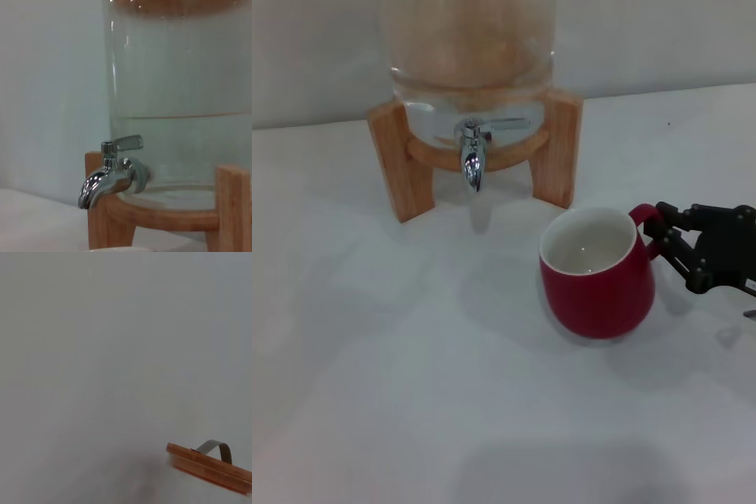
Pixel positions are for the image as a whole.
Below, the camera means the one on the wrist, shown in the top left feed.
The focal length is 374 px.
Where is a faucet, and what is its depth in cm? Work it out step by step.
Pixel: (109, 181)
Edge pixels: (102, 142), (115, 192)
Span in pixels = √((115 - 102)² + (192 - 142)²) = 52 px
True span ≈ 4.4 cm
Depth = focal length × true span / span in pixels = 374 × 4.4 / 52 = 31.6 cm
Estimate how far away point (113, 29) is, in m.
0.334
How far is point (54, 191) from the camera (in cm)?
76.3
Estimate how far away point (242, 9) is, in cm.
33.6
